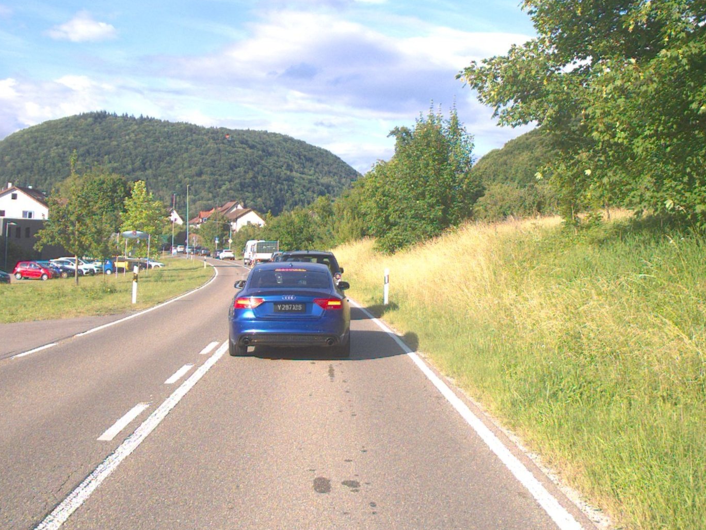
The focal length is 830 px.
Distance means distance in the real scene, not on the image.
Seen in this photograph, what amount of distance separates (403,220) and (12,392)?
38.5m

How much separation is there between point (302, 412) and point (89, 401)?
88.5 inches

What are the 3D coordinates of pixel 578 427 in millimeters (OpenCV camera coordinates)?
(1747, 1202, 6456)

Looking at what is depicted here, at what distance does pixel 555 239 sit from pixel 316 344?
16005mm

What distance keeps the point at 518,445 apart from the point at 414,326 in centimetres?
996

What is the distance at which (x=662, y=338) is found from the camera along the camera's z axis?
956 cm

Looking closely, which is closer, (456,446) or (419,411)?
(456,446)

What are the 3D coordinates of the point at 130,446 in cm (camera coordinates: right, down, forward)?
(-176, 136, 663)

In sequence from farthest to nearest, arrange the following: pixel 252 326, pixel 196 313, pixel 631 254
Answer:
pixel 196 313, pixel 631 254, pixel 252 326

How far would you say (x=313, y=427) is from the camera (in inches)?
290

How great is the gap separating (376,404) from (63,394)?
10.9 ft

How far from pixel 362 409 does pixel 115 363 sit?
4.63m

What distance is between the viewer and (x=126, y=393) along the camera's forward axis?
29.9 ft

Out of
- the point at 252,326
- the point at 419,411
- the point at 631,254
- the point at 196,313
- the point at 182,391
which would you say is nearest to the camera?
the point at 419,411

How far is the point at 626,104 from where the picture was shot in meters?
16.7

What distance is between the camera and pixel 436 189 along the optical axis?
44641 millimetres

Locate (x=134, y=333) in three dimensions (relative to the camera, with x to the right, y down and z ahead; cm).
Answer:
(-412, 124, 1580)

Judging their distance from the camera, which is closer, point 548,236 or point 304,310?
point 304,310

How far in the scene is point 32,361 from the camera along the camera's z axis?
11.6 metres

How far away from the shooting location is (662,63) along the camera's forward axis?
12.5m

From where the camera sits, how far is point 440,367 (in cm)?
1179

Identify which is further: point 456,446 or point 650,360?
point 650,360

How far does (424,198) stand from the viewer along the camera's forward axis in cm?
4706
